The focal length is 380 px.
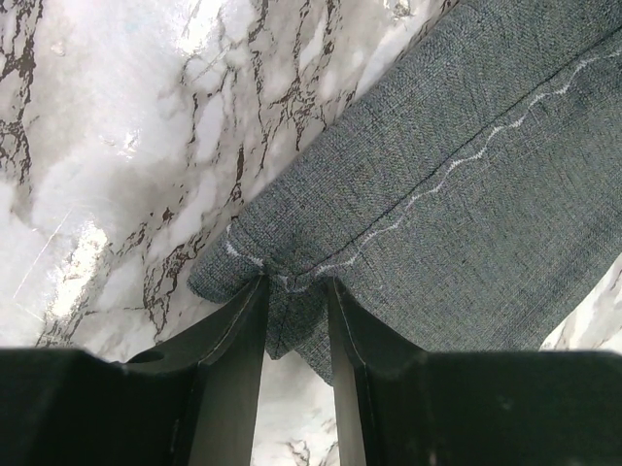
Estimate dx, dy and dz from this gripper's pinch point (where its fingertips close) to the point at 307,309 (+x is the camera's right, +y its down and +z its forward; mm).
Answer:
(4, 11, 8)

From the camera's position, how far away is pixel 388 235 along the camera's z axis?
0.515 feet

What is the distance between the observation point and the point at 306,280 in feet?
0.500

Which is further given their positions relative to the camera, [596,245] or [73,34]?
[596,245]

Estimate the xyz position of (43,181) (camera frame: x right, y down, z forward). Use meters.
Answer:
(-0.089, -0.019, 0.124)

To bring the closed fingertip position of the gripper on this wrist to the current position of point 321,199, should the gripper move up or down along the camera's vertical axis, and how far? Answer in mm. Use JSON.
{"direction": "up", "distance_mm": 33}

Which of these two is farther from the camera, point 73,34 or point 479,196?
point 479,196

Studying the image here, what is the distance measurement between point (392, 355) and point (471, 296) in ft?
0.430

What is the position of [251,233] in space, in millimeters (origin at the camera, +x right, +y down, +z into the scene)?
(-23, -2, 140)

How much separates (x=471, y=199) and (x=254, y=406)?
4.79 inches

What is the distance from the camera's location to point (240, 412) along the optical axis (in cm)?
8.9

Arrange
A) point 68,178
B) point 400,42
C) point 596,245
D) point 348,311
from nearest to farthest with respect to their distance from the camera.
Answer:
point 348,311 → point 68,178 → point 400,42 → point 596,245

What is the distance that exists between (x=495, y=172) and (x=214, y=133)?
118mm

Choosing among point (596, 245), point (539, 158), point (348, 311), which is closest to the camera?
point (348, 311)

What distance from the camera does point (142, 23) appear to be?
0.121 metres

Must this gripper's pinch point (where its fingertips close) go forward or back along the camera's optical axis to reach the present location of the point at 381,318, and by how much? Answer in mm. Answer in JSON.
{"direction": "forward", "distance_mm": 23}

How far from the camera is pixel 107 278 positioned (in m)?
0.139

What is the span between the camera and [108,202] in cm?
13.2

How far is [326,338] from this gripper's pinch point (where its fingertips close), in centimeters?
3.3

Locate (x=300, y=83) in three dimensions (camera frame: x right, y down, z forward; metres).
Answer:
(-0.005, -0.058, 0.142)

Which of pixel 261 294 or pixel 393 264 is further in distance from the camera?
pixel 393 264

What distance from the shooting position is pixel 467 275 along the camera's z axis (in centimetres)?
18.3

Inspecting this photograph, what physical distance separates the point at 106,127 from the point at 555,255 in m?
0.213

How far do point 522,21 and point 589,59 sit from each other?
39 millimetres

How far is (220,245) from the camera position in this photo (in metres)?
0.140

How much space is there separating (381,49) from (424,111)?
0.030m

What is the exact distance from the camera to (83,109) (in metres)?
0.122
